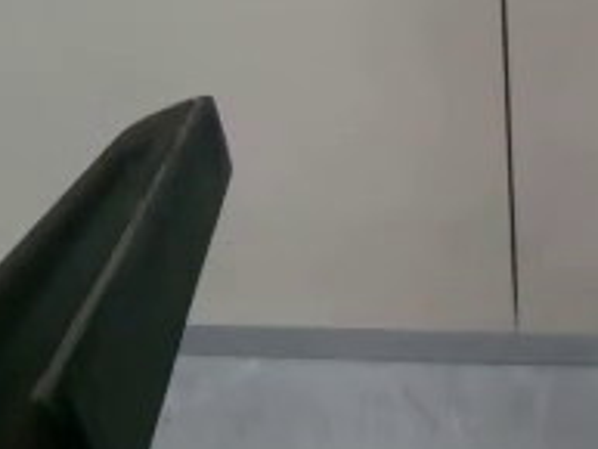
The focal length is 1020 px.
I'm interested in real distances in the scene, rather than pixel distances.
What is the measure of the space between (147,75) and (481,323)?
30.5cm

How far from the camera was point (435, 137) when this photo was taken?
2.076 feet

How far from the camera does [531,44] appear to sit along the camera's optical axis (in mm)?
565

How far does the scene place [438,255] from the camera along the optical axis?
0.713 m

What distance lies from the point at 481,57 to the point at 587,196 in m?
0.131

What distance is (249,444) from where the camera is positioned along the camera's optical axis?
86.4 cm

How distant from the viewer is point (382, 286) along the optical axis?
2.452ft

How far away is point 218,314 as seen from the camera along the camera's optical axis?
0.807 metres

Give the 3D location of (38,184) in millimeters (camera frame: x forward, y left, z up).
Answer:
(738, 172, 29)

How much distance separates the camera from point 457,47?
57.7cm

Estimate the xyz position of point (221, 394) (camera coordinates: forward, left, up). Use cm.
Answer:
(90.1, 6.1, -14.4)

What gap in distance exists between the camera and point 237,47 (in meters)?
0.612

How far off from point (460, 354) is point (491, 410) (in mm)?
58

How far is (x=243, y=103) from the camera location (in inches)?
25.34

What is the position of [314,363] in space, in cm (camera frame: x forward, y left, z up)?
(90.8, -1.6, -12.1)
